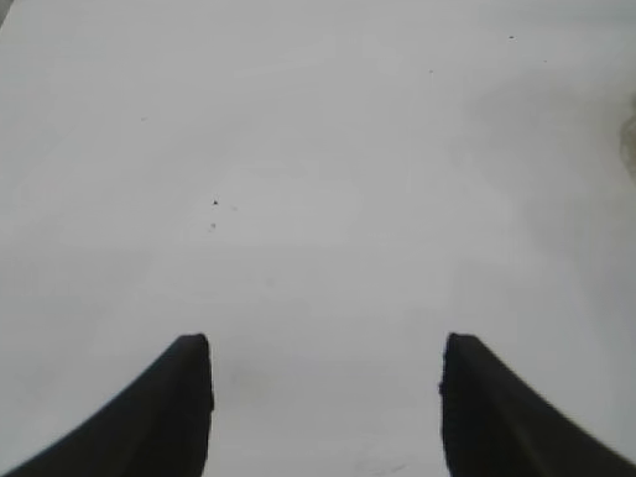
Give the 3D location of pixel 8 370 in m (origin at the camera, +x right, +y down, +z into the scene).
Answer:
(-0.173, 0.074, 0.363)

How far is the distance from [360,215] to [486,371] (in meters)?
0.32

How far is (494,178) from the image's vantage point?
44.2 cm

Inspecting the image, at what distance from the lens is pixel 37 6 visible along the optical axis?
564 mm

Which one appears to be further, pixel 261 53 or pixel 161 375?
pixel 261 53

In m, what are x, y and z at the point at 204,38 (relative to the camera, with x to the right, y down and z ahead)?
(-0.094, -0.166, 0.534)

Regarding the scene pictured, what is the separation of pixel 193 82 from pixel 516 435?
0.46 metres

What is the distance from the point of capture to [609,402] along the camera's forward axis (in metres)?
0.34

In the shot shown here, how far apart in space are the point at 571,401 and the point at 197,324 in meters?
0.21

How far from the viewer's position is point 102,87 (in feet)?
1.64

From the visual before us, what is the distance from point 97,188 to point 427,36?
29.3cm

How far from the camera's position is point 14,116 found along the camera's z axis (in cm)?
48.3

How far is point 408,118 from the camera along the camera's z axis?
0.48 m

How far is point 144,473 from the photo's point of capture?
0.273ft

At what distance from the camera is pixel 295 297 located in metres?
0.39

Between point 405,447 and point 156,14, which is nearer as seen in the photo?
point 405,447

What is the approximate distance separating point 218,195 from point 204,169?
2.6 cm

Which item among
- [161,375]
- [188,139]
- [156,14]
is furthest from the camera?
[156,14]

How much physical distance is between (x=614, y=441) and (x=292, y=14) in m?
0.41

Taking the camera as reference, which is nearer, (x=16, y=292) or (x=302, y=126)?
(x=16, y=292)

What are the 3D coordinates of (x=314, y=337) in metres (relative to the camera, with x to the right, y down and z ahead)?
(-0.002, 0.058, 0.372)

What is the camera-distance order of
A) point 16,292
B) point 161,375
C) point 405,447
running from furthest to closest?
1. point 16,292
2. point 405,447
3. point 161,375

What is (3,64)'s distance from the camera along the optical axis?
1.703 ft
